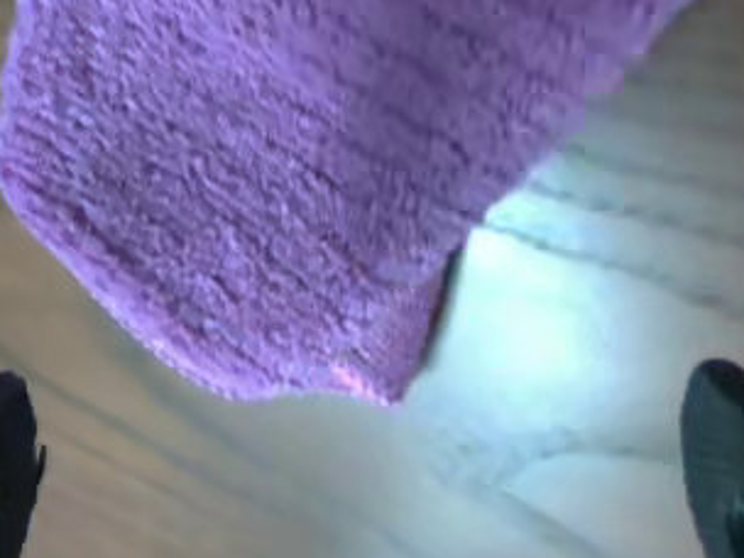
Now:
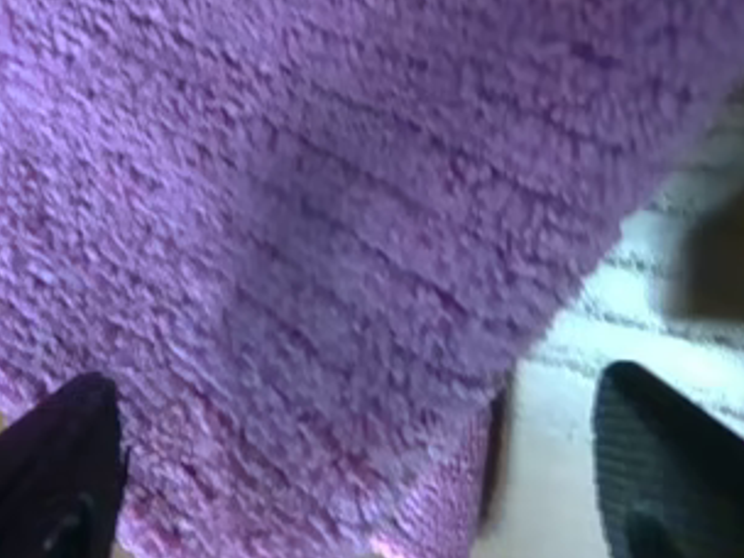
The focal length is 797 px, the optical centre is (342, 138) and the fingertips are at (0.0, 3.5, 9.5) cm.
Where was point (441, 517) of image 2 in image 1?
[396, 347]
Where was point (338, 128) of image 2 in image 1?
[374, 13]
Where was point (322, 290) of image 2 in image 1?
[347, 141]
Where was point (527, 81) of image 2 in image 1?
out of view
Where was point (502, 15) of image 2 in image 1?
out of view
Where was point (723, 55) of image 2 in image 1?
out of view
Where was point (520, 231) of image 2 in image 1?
[518, 99]
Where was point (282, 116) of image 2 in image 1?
out of view
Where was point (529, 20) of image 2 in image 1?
out of view
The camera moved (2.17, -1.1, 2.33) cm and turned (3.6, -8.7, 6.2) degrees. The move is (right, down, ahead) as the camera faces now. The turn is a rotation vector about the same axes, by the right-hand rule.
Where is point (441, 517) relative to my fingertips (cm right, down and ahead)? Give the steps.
Match in image 1: (396, 347)
Lens distortion: small
With the camera's turn undone = (396, 347) rotated by (-3.6, 8.7, -6.2) degrees = (548, 393)
Parallax in y = 393 - 517 = -124 px
Pixels from centre = 393 - 138 = 255 px
Depth = (focal length * move down - pixels from centre * move ahead) / parallax = (797 * (-1.1) - 255 * 2.33) / (-124) = (-876.7 - 594.15) / (-124) = -1470.85 / (-124) = 11.9 cm
Right of the camera = (x - centre x) * depth / focal length = (441 - 342) * 11.9 / 797 = 1.5 cm
Down from the camera = (y - centre y) * depth / focal length = (517 - 138) * 11.9 / 797 = 5.7 cm
Offset = (right, down, depth) - fingertips = (1.5, 5.7, 11.9) - (0.0, 3.5, 9.5) = (1.5, 2.2, 2.4) cm
Between the fingers? no
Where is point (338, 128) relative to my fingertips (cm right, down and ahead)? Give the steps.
Match in image 1: (374, 13)
Lens distortion: small
With the camera's turn undone = (374, 13) rotated by (-3.6, 8.7, -6.2) degrees = (485, 53)
Parallax in x = 485 - 338 = 147 px
Pixels from centre = 485 - 342 = 143 px
Depth = (focal length * move right - pixels from centre * move ahead) / parallax = (797 * 2.17 - 143 * 2.33) / 147 = (1729.49 - 333.19) / 147 = 1396.3 / 147 = 9.5 cm
Right of the camera = (x - centre x) * depth / focal length = (338 - 342) * 9.5 / 797 = 0.0 cm
Down from the camera = (y - centre y) * depth / focal length = (128 - 138) * 9.5 / 797 = -0.1 cm
Offset = (right, down, depth) - fingertips = (0.0, -0.1, 9.5) - (0.0, 3.5, 9.5) = (0.0, -3.6, 0.0) cm
Between the fingers? no
